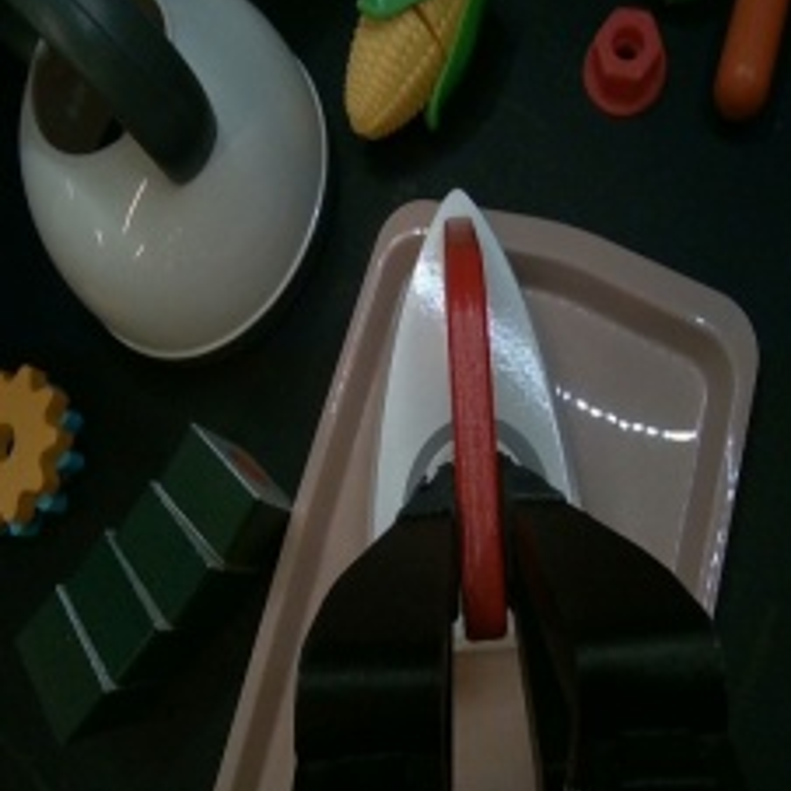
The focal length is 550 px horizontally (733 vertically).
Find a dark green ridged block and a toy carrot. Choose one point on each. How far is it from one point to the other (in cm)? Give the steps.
Dark green ridged block: at (141, 589), depth ≈ 18.9 cm
Toy carrot: at (754, 36), depth ≈ 20.1 cm
Gap across the image ≈ 26.6 cm
Depth gap = 20.1 - 18.9 = 1.2 cm
Straight-line distance = √(gap across the image² + depth gap²) = √(26.6² + 1.2²) = 26.6 cm
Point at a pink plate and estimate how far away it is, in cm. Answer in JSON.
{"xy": [334, 502], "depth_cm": 21.4}
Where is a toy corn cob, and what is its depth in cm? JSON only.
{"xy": [421, 47], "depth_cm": 21.1}
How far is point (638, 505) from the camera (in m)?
0.195
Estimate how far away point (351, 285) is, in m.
0.231
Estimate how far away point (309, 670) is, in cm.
7.1
